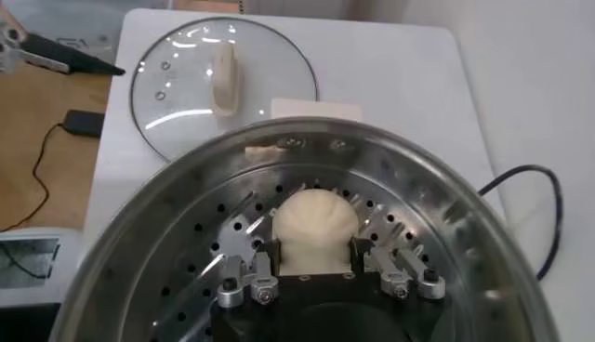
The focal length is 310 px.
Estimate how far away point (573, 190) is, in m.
0.359
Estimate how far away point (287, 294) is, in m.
0.150
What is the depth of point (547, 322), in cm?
18.6
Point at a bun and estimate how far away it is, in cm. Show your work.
Position in the image: (316, 223)
Edge pixels: (272, 233), (358, 229)
Span in pixels = √((358 − 272)² + (233 − 229)²) = 86 px
Real span ≈ 6.7 cm
Distance = focal length × real span / span in pixels = 310 × 6.7 / 86 = 24.2 cm
